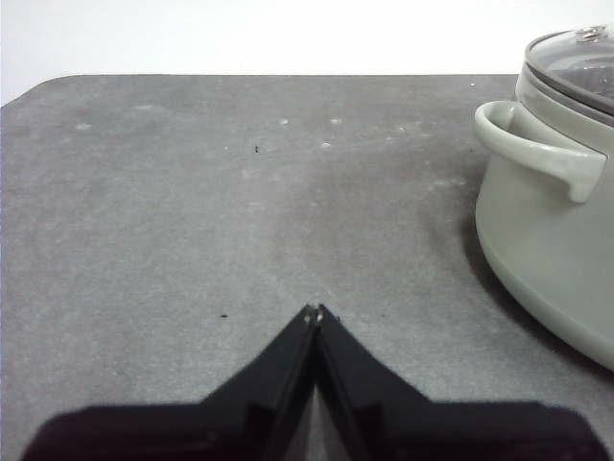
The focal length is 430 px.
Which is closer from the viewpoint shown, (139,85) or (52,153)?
(52,153)

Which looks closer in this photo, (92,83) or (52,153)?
(52,153)

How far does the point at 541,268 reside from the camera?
9.23 inches

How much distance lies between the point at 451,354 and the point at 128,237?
25.0 centimetres

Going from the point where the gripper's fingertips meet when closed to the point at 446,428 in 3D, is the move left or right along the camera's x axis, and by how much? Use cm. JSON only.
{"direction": "right", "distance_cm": 1.6}

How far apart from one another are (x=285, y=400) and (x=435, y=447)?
36 millimetres

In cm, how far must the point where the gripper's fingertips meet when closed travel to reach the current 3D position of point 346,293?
16.3

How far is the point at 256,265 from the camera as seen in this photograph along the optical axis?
12.43 inches

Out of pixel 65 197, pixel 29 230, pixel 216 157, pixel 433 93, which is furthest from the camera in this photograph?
pixel 433 93

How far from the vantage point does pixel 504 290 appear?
0.298 meters

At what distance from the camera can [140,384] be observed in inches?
9.22

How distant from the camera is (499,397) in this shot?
23.1cm

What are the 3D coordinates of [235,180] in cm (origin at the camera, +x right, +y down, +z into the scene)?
(-7.6, -4.9, 41.9)

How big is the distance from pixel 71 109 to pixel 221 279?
0.415 metres

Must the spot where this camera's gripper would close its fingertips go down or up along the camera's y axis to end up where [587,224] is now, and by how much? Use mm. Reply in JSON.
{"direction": "up", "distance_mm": 30}

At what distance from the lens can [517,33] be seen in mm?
682

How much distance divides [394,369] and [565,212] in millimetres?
120

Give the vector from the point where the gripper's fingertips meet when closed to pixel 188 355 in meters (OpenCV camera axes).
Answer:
(-0.072, 0.044, 0.117)

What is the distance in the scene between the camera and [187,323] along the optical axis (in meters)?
0.269

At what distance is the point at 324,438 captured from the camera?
21.1 centimetres

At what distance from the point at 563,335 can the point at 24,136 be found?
1.832 feet

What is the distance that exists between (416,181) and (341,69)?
36.1cm

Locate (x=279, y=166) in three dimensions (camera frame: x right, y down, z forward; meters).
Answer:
(-0.035, -0.066, 0.443)

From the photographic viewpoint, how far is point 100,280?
0.300m

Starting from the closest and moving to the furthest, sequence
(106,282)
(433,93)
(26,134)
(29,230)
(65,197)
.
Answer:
(106,282), (29,230), (65,197), (26,134), (433,93)

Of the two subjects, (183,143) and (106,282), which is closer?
(106,282)

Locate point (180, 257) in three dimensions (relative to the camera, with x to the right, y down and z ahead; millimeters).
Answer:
(-98, 20, 322)
